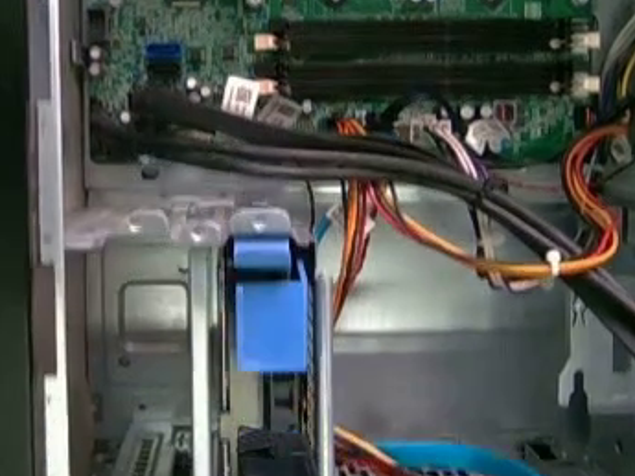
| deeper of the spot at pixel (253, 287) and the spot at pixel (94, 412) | spot at pixel (94, 412) |
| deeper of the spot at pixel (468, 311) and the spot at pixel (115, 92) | spot at pixel (468, 311) |
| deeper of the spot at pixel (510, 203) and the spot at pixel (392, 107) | spot at pixel (392, 107) |
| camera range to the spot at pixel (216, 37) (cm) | 33.9 |
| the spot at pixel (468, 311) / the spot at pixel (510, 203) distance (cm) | 10.3 |
